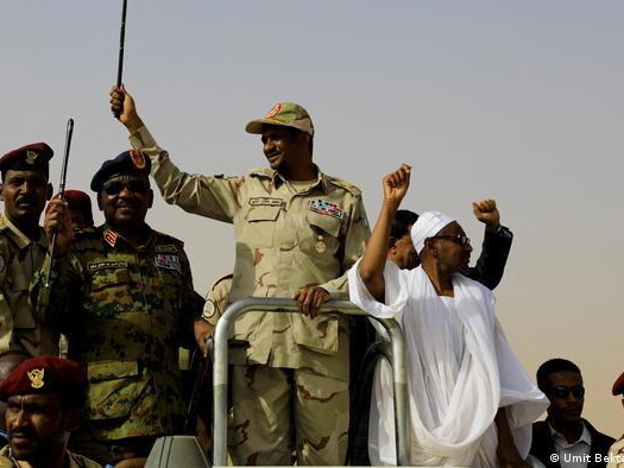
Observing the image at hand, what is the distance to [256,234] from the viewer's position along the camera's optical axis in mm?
6791

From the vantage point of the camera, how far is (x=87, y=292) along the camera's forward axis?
22.0 ft

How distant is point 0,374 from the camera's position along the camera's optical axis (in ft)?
19.9

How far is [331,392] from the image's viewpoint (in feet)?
21.2

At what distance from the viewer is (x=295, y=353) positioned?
21.2 feet

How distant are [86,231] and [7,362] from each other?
3.49ft

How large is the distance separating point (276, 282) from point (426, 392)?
1.03 m

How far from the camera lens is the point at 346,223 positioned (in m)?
6.91

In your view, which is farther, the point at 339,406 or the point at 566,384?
the point at 566,384

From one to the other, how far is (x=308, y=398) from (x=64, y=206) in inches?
63.0

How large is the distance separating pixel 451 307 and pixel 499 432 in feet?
2.20

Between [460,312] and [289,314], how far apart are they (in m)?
0.87

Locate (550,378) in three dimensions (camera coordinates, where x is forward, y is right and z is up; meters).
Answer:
(7.77, 1.45, -0.88)

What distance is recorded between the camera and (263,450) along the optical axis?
20.9ft

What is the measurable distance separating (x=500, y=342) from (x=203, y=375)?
5.09 ft

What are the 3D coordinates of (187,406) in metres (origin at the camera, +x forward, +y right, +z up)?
(6.84, -0.67, -0.93)

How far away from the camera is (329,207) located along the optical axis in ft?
22.5

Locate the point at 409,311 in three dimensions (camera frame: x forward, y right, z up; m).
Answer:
(6.35, 0.48, -0.39)

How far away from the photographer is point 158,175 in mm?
6918

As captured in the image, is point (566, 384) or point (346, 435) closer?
point (346, 435)
